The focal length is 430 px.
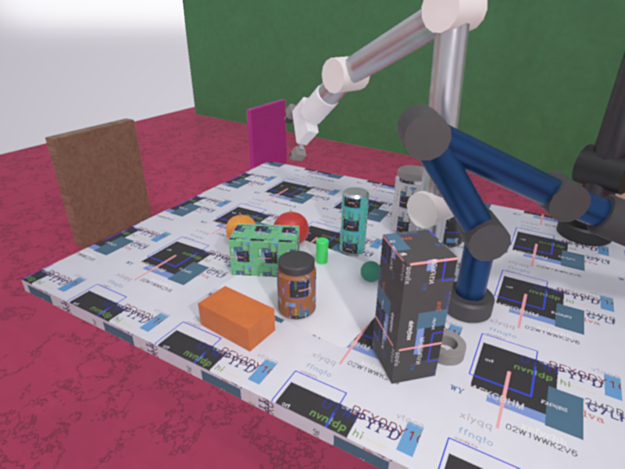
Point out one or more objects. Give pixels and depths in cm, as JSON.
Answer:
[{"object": "ball", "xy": [370, 271], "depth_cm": 78.0}, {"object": "can", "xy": [354, 220], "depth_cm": 84.8}, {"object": "jar", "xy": [296, 284], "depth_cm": 66.6}, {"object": "box", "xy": [260, 248], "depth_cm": 78.9}]

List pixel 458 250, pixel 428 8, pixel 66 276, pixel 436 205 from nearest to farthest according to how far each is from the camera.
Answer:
1. pixel 428 8
2. pixel 436 205
3. pixel 66 276
4. pixel 458 250

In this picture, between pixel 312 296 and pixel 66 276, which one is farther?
pixel 66 276

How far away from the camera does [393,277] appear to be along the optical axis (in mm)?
539

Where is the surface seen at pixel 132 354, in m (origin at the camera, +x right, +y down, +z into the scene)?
(-0.772, 0.514, 1.838)

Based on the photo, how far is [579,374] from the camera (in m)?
0.605

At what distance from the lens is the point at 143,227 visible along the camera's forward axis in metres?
0.996

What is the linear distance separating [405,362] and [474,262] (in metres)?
0.204

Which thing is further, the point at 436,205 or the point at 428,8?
the point at 436,205

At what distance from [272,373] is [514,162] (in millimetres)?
464

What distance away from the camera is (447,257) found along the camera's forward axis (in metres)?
0.507

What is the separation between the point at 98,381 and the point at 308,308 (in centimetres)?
139.2

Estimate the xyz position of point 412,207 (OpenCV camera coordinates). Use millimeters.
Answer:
(186, -50, 802)

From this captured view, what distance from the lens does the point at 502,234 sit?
627 mm

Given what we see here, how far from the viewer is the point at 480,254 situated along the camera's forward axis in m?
0.644

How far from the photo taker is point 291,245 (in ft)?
2.560

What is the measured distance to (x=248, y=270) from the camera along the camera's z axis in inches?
32.02

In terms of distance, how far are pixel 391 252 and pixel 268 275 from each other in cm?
33.9
